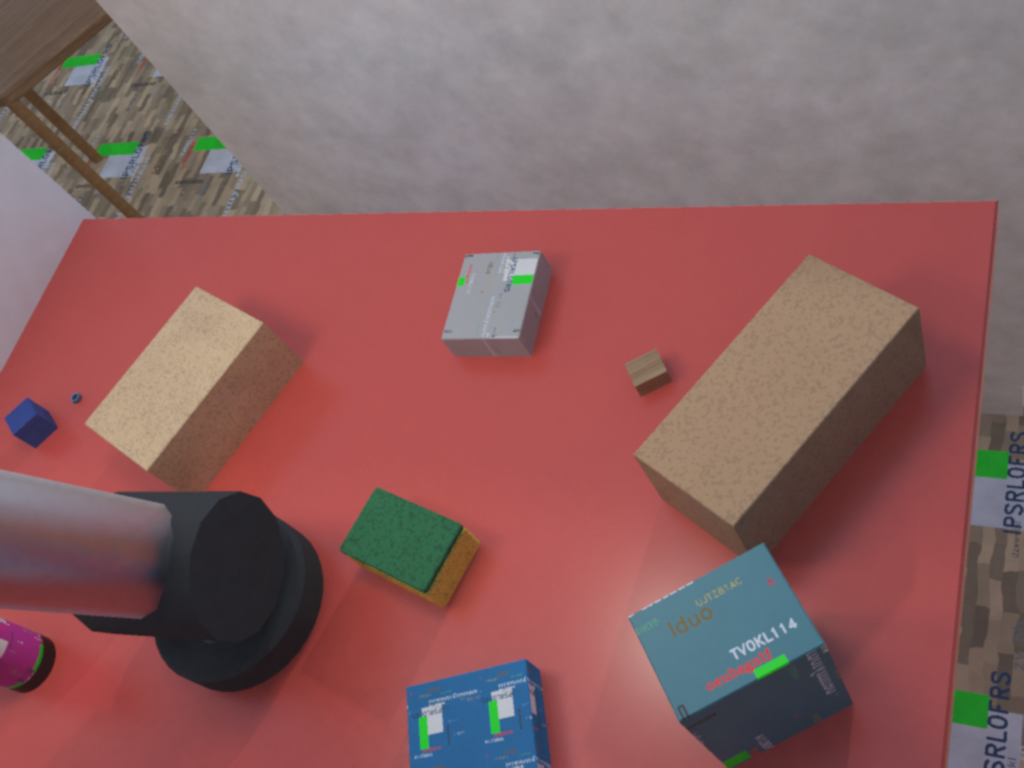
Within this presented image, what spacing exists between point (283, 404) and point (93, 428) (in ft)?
0.54

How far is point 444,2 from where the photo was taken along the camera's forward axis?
1.07m

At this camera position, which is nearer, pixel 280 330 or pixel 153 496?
pixel 153 496

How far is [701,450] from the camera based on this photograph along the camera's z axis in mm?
672

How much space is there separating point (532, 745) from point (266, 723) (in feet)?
0.75

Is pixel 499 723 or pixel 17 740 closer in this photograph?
pixel 499 723

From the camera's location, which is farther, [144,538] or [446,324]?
[446,324]

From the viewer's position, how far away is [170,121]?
2.66 meters

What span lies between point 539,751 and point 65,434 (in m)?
0.60

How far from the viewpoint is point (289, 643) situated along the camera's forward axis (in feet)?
2.57

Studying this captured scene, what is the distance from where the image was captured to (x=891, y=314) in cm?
66.9

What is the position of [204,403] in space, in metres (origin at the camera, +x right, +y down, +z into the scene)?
(-0.258, 0.016, 0.883)

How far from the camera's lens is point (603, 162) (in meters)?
1.23

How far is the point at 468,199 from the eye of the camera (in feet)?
4.51

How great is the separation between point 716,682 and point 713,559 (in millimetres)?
173

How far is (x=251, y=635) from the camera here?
2.566ft

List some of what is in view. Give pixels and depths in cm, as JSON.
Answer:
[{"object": "block", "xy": [648, 372], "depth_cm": 78.7}]

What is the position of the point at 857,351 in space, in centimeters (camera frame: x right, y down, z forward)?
(21.9, -2.1, 66.5)
